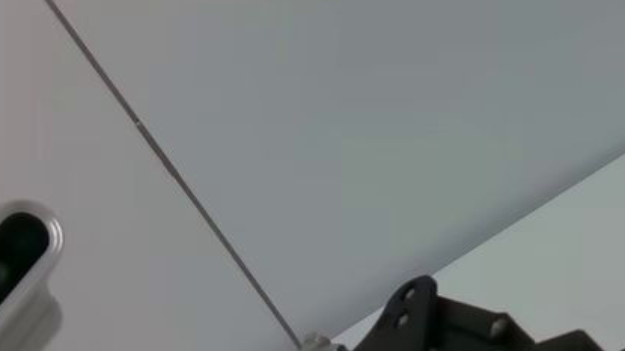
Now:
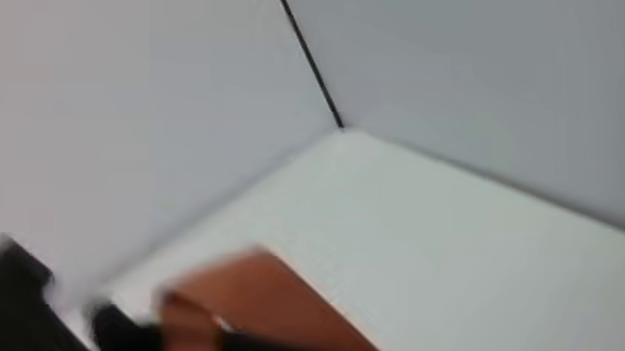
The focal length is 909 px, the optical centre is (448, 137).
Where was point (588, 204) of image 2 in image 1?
out of view
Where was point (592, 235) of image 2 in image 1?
out of view
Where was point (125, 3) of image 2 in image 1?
out of view
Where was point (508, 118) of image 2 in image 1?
out of view
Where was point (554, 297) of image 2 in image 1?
out of view
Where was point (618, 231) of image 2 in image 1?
out of view
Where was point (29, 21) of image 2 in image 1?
out of view
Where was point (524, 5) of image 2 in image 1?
out of view
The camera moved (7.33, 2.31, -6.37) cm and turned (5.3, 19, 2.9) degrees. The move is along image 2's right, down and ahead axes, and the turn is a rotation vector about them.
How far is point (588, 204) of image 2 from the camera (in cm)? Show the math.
Same point in image 1: out of view, so can't triangulate
Depth ≈ 57.1 cm
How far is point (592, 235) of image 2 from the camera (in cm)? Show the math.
Same point in image 1: out of view, so can't triangulate
Depth ≈ 55.8 cm
